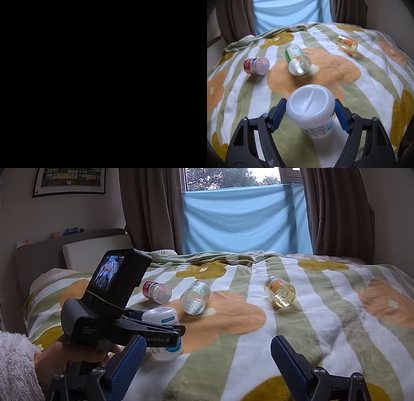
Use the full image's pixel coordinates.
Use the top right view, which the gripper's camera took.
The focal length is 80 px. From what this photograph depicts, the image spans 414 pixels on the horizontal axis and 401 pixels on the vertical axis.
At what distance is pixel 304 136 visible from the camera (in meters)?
0.11

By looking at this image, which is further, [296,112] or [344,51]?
[344,51]

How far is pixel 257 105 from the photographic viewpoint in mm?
158

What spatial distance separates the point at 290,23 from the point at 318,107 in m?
1.13

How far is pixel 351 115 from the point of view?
0.07 meters

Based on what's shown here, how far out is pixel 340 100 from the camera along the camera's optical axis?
0.15 m

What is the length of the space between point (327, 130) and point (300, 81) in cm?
13.6

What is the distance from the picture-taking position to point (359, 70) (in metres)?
0.20

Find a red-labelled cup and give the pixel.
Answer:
(256, 66)

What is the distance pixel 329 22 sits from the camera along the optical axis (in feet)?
3.08

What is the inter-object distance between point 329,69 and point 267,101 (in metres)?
0.18

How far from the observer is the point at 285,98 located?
0.17 metres

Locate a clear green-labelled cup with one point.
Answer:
(297,59)

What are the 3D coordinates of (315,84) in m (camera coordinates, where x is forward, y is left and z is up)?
(0.189, -0.012, -0.010)

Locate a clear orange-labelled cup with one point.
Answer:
[347,44]

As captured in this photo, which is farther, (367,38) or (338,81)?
(367,38)

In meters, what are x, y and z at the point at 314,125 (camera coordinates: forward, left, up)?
(0.070, -0.004, -0.045)

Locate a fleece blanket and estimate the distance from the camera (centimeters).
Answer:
(368, 83), 16.6 centimeters

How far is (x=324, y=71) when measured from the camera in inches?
8.45

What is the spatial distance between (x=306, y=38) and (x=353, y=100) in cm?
40.7
